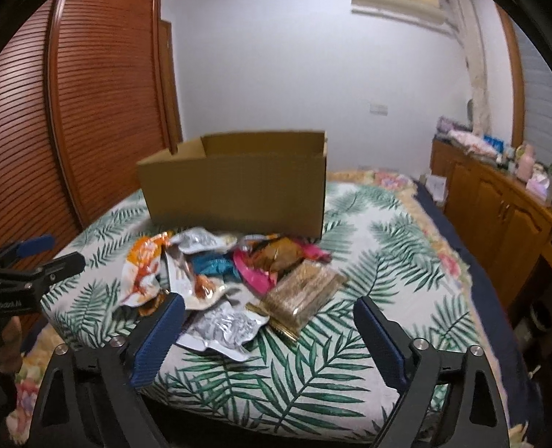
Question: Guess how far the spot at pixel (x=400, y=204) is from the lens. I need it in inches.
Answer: ~16.2 inches

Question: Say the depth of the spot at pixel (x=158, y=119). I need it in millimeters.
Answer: ~1065 millimeters

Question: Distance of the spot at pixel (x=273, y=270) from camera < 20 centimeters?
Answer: no

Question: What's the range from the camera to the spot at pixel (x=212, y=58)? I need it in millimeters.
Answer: ~1663 millimeters

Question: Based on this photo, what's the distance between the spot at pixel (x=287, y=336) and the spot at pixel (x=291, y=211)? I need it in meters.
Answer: ~0.169 meters

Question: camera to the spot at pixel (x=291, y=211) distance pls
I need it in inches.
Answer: ~12.1 inches

